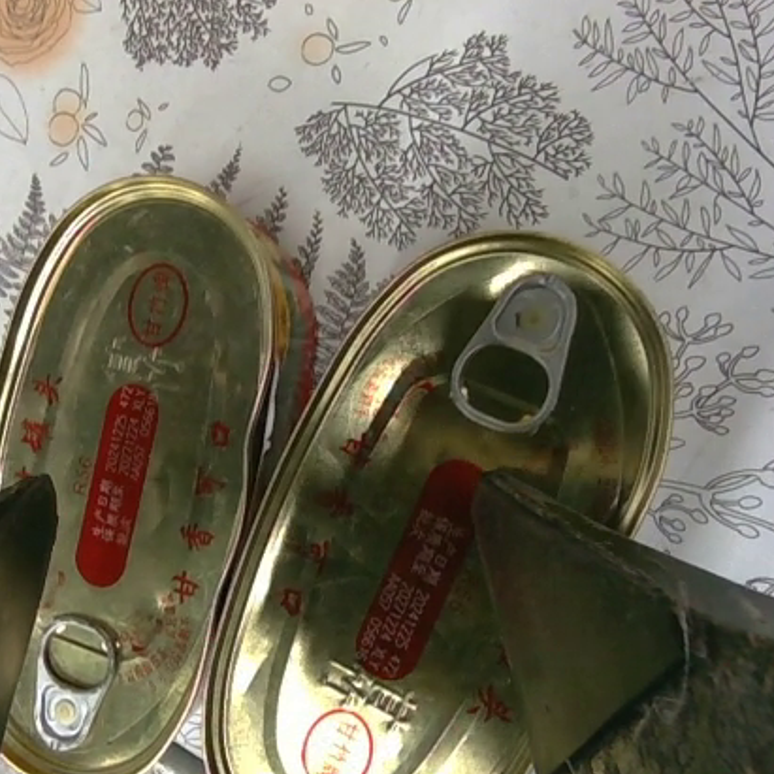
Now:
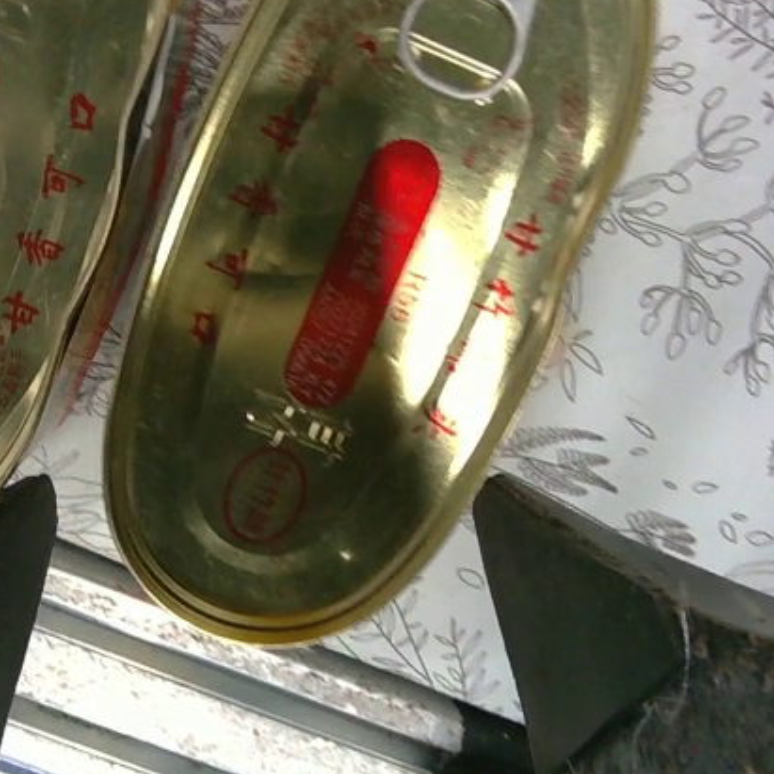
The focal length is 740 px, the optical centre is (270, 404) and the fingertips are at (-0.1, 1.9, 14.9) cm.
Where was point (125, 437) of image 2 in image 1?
[225, 687]
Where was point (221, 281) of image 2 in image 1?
[306, 565]
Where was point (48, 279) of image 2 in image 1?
[203, 560]
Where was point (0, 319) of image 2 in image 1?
[172, 593]
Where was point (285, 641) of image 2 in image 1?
out of view
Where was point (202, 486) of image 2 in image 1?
[283, 736]
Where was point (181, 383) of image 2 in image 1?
[270, 645]
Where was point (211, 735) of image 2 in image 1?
out of view
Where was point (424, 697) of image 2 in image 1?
out of view
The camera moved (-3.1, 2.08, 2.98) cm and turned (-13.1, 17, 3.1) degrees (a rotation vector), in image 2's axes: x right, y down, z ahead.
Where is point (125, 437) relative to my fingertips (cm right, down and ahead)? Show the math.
In image 1: (225, 687)
Lens distortion: small
Corrected for the turn = (225, 687) rotated by (13.1, -17, -3.1) degrees = (14, 524)
Parallax in x = 14 - 125 = -111 px
Pixels from centre = 14 - 270 = -256 px
Depth = (focal length · move right - pixels from centre · move ahead) / parallax = (740 · (-3.1) - (-256) · 2.98) / (-111) = (-2294 - (-762.88)) / (-111) = -1531.12 / (-111) = 13.8 cm
Right of the camera = (x - centre x) · depth / focal length = (125 - 270) · 13.8 / 740 = -2.7 cm
Down from the camera = (y - centre y) · depth / focal length = (437 - 404) · 13.8 / 740 = 0.6 cm
From the fingertips = (right, down, depth) - fingertips = (-2.7, 0.6, 13.8) - (-0.1, 1.9, 14.9) = (-2.6, -1.3, -1.1) cm
Between the fingers? maybe
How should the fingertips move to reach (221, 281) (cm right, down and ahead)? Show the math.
In image 1: (306, 565)
Lens distortion: small
Corrected for the turn = (306, 565) rotated by (13.1, -17, -3.1) degrees = (88, 398)
Parallax in x = 88 - 221 = -133 px
Pixels from centre = 88 - 270 = -182 px
Depth = (focal length · move right - pixels from centre · move ahead) / parallax = (740 · (-3.1) - (-182) · 2.98) / (-133) = (-2294 - (-542.36)) / (-133) = -1751.64 / (-133) = 13.2 cm
Right of the camera = (x - centre x) · depth / focal length = (221 - 270) · 13.2 / 740 = -0.9 cm
Down from the camera = (y - centre y) · depth / focal length = (281 - 404) · 13.2 / 740 = -2.2 cm
From the fingertips = (right, down, depth) - fingertips = (-0.9, -2.2, 13.2) - (-0.1, 1.9, 14.9) = (-0.8, -4.1, -1.7) cm
Between the fingers? no
